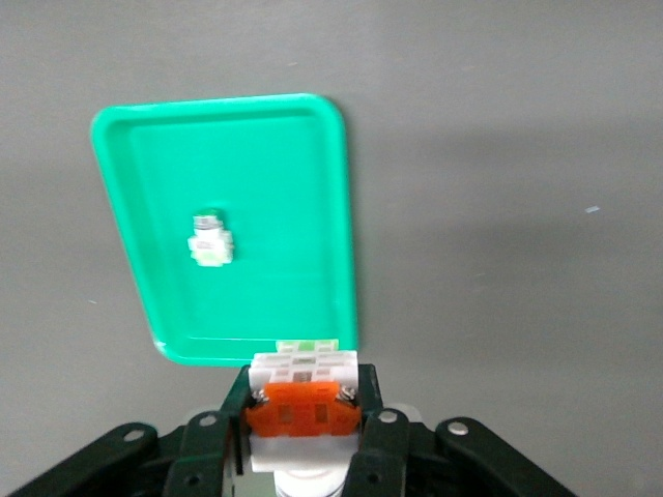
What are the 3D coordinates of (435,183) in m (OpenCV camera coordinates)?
(0.107, -0.073, 0.425)

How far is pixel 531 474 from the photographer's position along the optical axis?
9.0 centimetres

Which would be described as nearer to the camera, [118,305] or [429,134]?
[429,134]

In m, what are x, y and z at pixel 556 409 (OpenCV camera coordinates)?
(0.299, 0.211, 0.536)

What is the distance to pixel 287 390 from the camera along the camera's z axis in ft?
0.409

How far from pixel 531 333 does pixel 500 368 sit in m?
0.063

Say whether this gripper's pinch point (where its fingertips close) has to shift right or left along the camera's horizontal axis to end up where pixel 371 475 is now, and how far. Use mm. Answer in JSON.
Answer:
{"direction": "right", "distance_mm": 18}

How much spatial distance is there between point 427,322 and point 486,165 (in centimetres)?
20.2

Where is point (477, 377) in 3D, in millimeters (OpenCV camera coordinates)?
(188, 164, 527)

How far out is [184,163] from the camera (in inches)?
17.58

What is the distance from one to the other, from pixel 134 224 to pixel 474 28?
40.9cm

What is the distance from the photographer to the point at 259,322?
0.529 metres

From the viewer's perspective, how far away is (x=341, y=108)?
1.322 ft

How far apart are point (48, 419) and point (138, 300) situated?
33.5 centimetres

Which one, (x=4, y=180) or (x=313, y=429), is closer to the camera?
(x=313, y=429)

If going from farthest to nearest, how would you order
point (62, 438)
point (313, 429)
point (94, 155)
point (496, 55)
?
point (62, 438), point (94, 155), point (496, 55), point (313, 429)

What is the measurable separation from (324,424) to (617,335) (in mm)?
494

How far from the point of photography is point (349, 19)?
36.9 centimetres

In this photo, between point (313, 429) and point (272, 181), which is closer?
point (313, 429)

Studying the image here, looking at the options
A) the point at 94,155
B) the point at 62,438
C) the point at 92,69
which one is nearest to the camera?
the point at 92,69

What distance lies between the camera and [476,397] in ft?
1.779

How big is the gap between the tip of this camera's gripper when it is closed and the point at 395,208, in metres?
0.308

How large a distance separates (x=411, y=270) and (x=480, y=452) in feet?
1.241

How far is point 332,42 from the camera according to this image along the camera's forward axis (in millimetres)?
379

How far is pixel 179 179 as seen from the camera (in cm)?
45.6

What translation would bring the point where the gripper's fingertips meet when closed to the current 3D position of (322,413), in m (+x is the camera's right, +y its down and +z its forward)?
(0.007, -0.012, -0.040)

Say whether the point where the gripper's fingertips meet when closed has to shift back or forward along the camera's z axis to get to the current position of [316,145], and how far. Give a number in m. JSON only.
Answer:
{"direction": "forward", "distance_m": 0.255}
